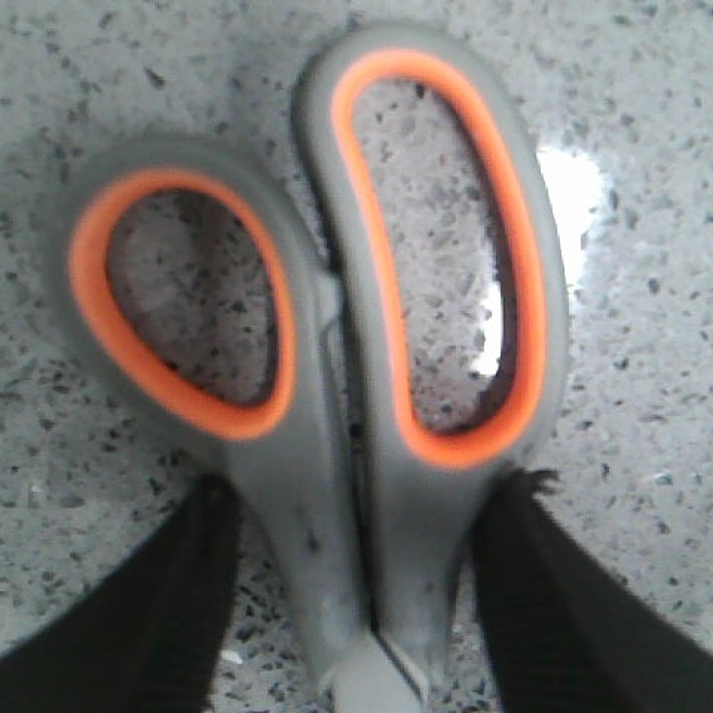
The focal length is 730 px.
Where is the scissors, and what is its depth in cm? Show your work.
Location: (280, 449)
Edge pixels: (210, 468), (553, 225)
Size in the image = sqrt((553 - 210)^2 + (468 - 225)^2) = 420 px
Actual size ≈ 6.4 cm
Depth = focal length * actual size / size in the image = 730 * 6.4 / 420 = 11.1 cm
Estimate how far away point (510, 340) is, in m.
0.123
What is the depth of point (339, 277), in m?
0.110
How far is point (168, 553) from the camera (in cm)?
8.8
